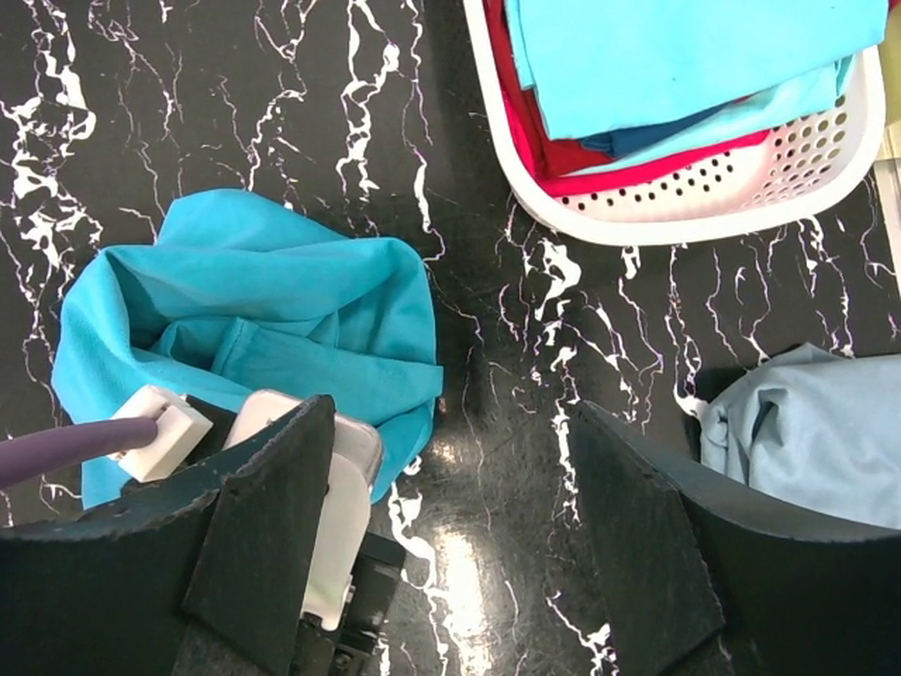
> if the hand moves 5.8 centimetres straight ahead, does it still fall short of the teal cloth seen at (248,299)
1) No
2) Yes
2
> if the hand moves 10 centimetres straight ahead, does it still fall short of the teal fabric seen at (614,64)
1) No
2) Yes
2
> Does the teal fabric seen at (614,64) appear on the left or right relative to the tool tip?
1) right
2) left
1
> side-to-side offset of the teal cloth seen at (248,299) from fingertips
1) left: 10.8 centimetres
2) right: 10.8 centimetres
1
